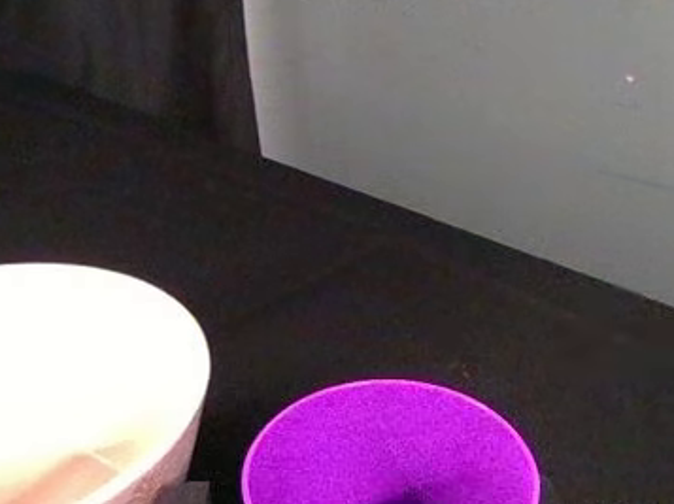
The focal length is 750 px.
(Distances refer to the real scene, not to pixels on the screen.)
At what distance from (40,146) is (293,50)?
0.412 metres

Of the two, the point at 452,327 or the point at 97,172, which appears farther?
the point at 97,172

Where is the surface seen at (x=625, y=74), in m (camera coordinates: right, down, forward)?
(0.254, -0.156, 0.656)

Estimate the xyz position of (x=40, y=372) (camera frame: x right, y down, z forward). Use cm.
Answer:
(-10.5, 4.3, 26.1)

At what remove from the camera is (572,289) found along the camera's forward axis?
39.9 cm

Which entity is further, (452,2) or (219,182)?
(452,2)

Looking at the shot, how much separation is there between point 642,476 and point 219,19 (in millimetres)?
696

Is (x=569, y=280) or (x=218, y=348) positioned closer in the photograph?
(x=218, y=348)

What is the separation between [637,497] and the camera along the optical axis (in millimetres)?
276

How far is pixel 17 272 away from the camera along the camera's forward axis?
0.829 ft

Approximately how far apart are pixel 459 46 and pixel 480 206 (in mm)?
172

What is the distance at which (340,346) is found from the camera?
0.355 metres

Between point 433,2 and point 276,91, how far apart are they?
0.278 m

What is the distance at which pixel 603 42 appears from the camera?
659 mm

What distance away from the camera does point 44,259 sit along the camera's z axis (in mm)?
428

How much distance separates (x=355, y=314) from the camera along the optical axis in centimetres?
37.9

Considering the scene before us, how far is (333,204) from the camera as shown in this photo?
491 mm

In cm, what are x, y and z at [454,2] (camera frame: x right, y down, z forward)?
(11.8, -25.1, 74.5)

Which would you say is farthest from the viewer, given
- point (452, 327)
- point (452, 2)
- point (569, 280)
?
point (452, 2)

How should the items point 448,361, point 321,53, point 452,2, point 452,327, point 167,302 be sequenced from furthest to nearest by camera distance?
point 321,53 > point 452,2 > point 452,327 > point 448,361 > point 167,302

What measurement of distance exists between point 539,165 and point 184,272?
44.7cm

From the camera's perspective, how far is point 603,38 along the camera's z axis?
0.658 metres

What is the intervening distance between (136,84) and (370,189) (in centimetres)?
31.7
